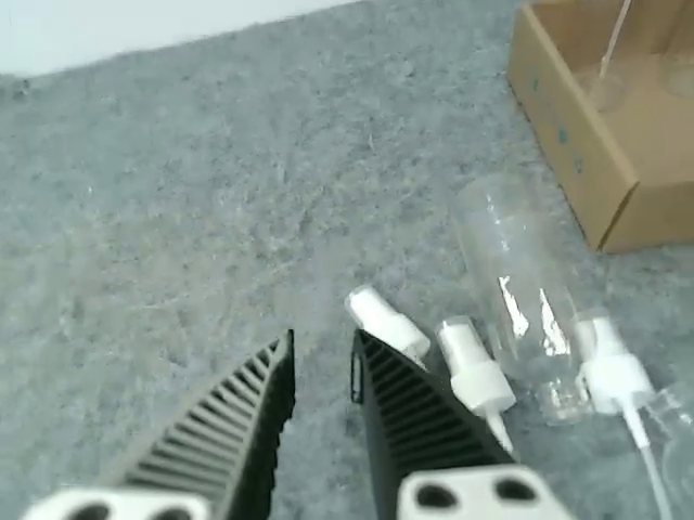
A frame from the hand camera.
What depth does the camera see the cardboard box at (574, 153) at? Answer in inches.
9.0 inches or so.

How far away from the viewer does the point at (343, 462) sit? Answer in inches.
Its depth is about 7.5 inches.

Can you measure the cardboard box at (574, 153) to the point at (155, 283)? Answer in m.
0.210 metres

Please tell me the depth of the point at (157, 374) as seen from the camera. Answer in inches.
Maybe 8.6 inches.

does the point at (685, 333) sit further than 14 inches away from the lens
no

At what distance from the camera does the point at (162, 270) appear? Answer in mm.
Depth: 245 millimetres.

